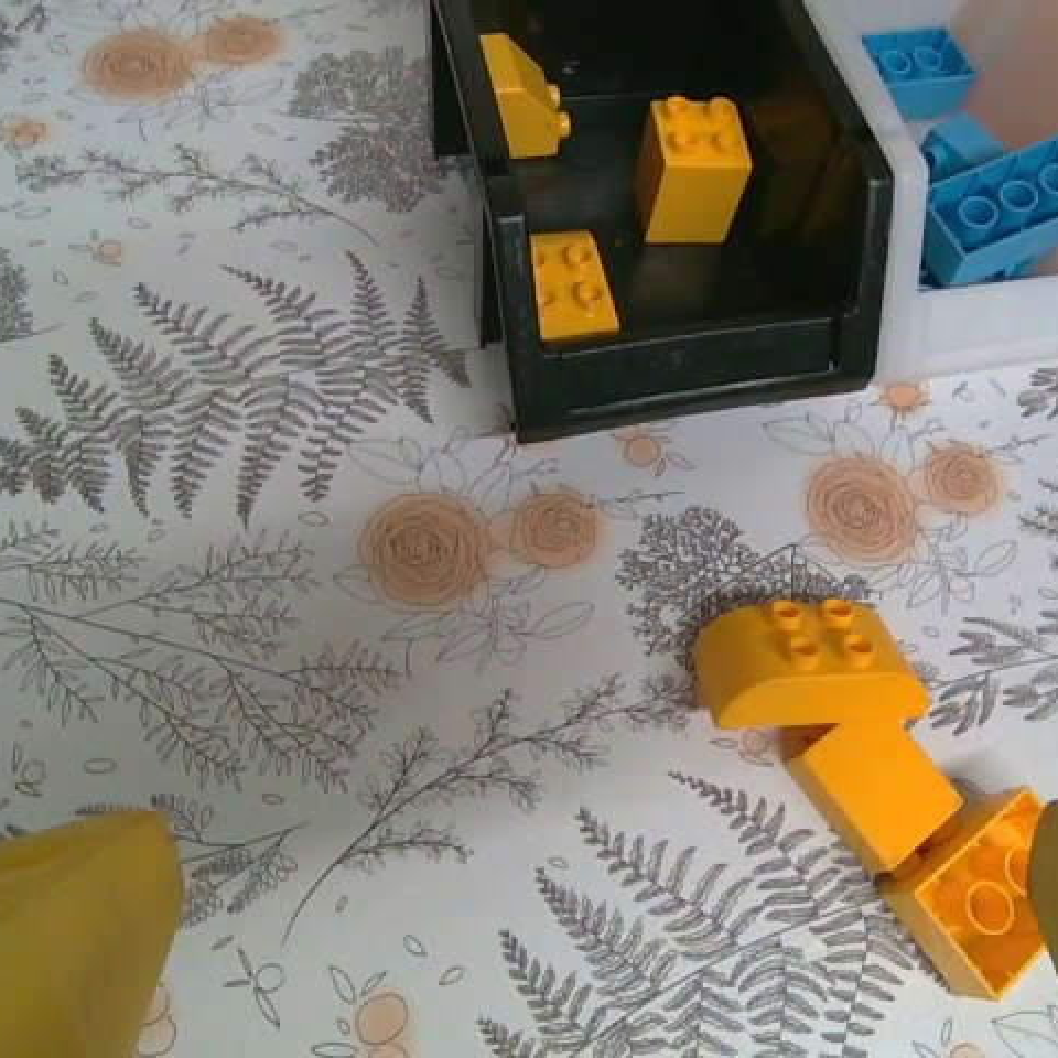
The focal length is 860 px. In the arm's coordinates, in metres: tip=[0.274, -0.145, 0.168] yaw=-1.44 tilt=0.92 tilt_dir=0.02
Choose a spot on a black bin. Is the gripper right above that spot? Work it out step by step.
Black bin: at (688, 375)
Going straight down, the gripper lands at: (520, 912)
Offset right in the image ≈ 0.046 m
Offset up in the image ≈ 0.149 m
Image right, in the arm's axes = (cos(yaw), sin(yaw)) = (cos(-1.44), sin(-1.44)) = (0.130, -0.991)
Image up, in the arm's axes = (-sin(yaw), cos(yaw)) = (0.991, 0.130)
Move = offset right × image right + offset up × image up = 0.046 × (0.130, -0.991) + 0.149 × (0.991, 0.130) = (0.154, -0.026) m
New position = tip + move = (0.274, -0.145) + (0.154, -0.026) = (0.428, -0.171) m
Length of the move = √(0.154² + (-0.026)²) = 0.156 m
Lined up (within 0.02 m)? 0.156 ≥ 0.02, so no
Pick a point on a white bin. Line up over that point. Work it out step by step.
White bin: at (1023, 311)
Going straight down, the gripper lands at: (520, 912)
Offset right in the image ≈ 0.162 m
Offset up in the image ≈ 0.182 m
Image right, in the arm's axes = (cos(yaw), sin(yaw)) = (cos(-1.44), sin(-1.44)) = (0.130, -0.991)
Image up, in the arm's axes = (-sin(yaw), cos(yaw)) = (0.991, 0.130)
Move = offset right × image right + offset up × image up = 0.162 × (0.130, -0.991) + 0.182 × (0.991, 0.130) = (0.201, -0.137) m
New position = tip + move = (0.274, -0.145) + (0.201, -0.137) = (0.475, -0.282) m
Length of the move = √(0.201² + (-0.137)²) = 0.243 m
Lined up before the move (within 0.02 m)? 0.243 ≥ 0.02, so no
